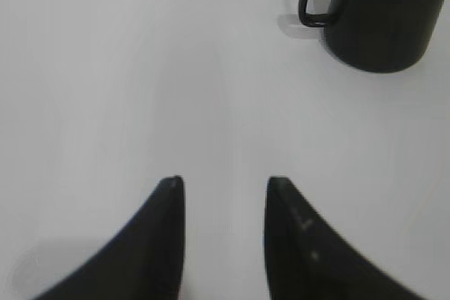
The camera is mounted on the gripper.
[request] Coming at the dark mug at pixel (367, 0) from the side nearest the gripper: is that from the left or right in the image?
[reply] left
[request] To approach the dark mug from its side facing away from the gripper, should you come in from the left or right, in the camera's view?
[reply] right
